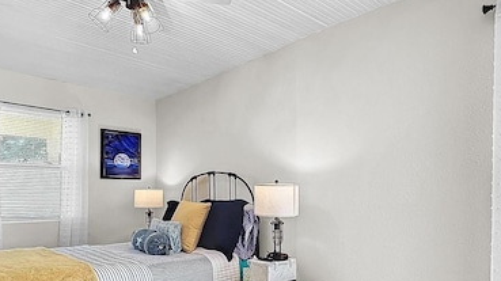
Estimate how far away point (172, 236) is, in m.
3.230
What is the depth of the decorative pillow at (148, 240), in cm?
317.0
